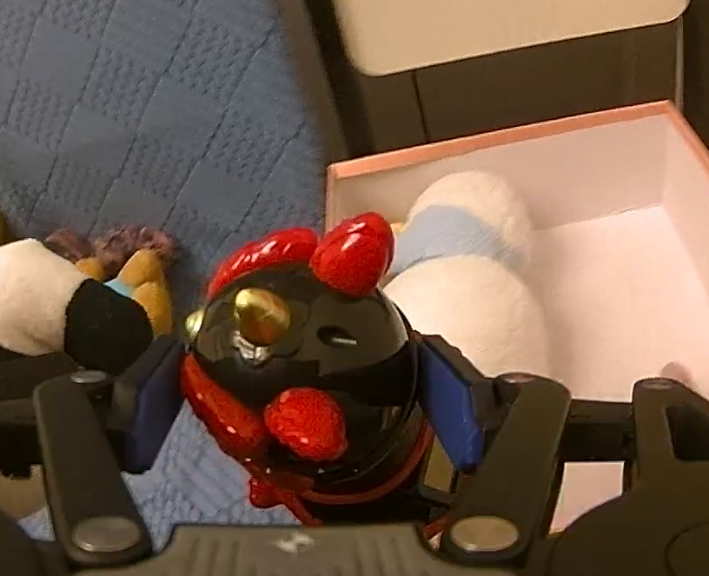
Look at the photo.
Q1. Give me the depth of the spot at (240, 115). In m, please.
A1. ~0.49 metres

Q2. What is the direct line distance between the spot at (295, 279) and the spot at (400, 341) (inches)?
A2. ~1 inch

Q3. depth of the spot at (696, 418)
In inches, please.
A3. ~3 inches

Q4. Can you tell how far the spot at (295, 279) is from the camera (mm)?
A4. ~122 millimetres

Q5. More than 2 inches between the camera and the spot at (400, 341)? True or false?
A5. true

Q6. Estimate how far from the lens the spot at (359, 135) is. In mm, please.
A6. ~519 millimetres

